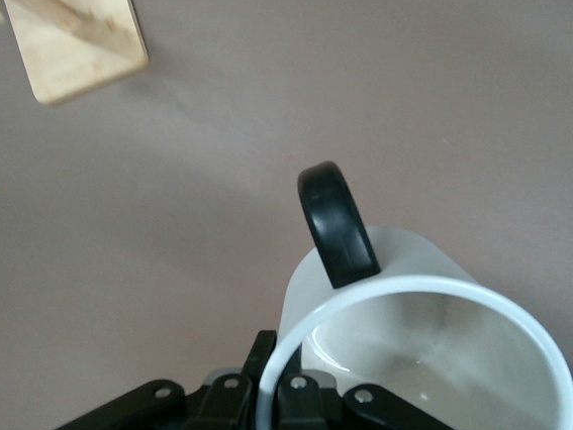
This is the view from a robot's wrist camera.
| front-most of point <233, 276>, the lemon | No lemon visible. |
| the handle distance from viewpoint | 11 cm. |
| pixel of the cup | <428, 355> |
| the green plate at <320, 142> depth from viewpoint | Not in this picture. |
